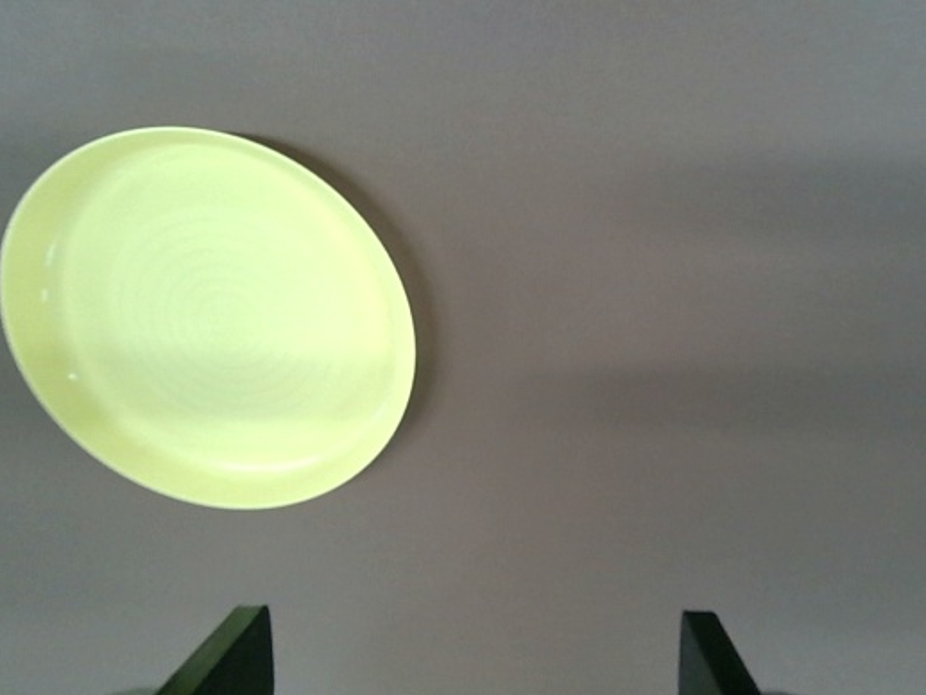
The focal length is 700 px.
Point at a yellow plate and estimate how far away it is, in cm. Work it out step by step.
Location: (208, 323)
Edge pixels: (53, 164), (358, 470)
Span in pixels = sqrt((358 - 53)^2 + (470 - 164)^2) = 432 px
Actual span ≈ 18.7 cm
Distance = focal length * actual span / span in pixels = 700 * 18.7 / 432 = 30.3 cm
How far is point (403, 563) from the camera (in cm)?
39.2
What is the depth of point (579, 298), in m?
0.33
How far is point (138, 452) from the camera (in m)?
0.35
